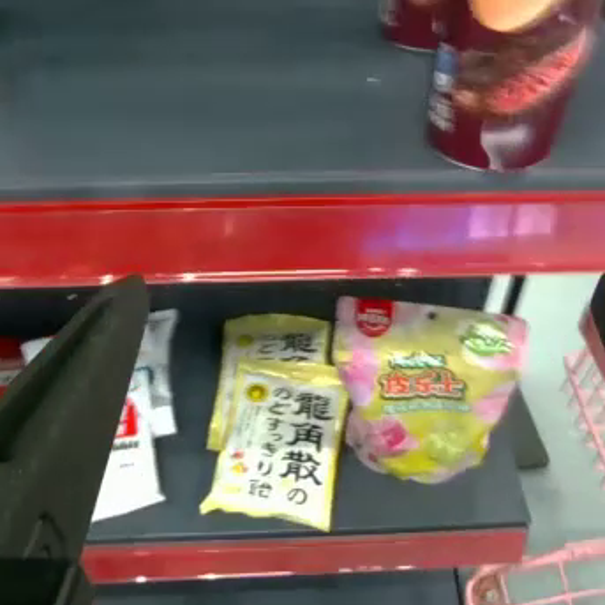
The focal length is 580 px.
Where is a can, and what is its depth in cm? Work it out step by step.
Location: (514, 48)
Opposite edges: (435, 68), (569, 87)
Size in pixels = √((569 − 435)² + (87 − 68)²) = 135 px
Physical size ≈ 5.8 cm
Depth = focal length × physical size ÷ size in pixels = 580 × 5.8 ÷ 135 = 24.9 cm
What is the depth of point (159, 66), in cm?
37.0
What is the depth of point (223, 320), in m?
0.763
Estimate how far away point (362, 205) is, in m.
0.270
